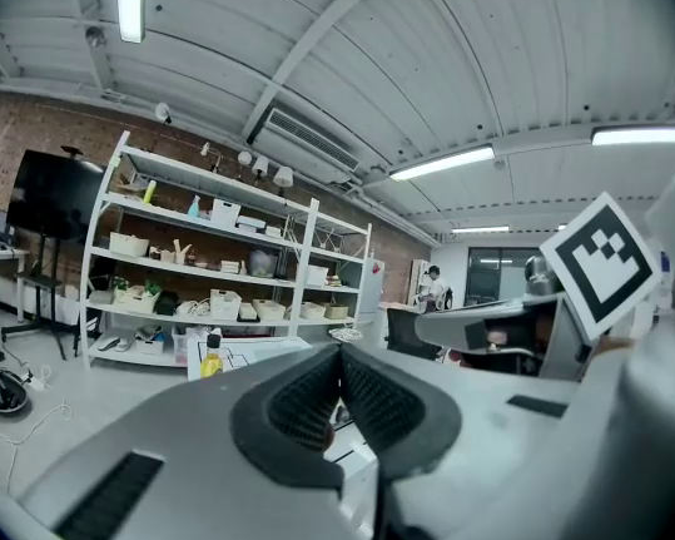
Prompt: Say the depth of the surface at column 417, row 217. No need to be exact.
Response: around 13 ft

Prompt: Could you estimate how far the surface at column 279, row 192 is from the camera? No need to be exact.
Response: around 6 ft

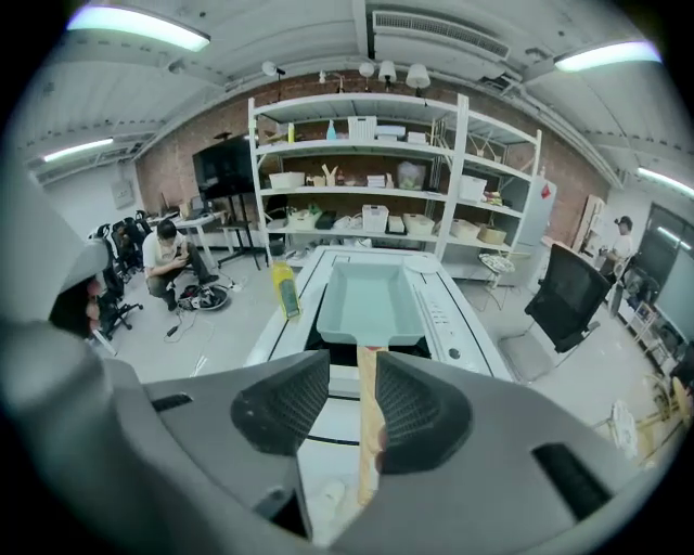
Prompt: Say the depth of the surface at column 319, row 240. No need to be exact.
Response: around 7 ft

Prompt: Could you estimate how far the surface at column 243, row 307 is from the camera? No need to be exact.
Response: around 5 ft

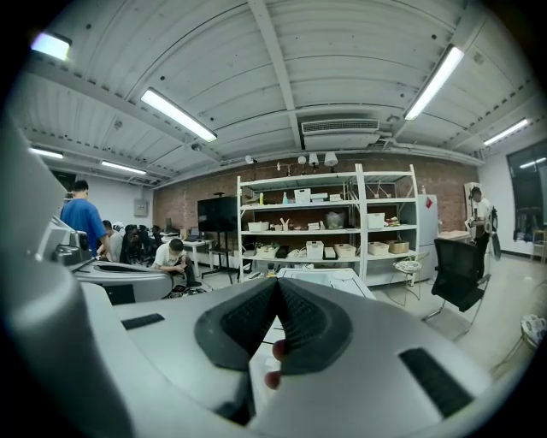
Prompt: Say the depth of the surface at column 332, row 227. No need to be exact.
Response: around 6 ft

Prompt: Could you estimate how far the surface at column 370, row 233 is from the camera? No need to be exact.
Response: around 7 ft

